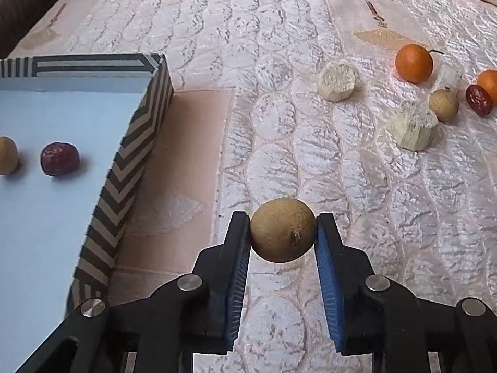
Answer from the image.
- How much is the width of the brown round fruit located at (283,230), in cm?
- Just about 2.3 cm.
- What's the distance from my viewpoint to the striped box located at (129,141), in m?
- The striped box located at (129,141) sits about 0.159 m away.
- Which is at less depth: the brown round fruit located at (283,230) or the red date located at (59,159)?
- The brown round fruit, I think.
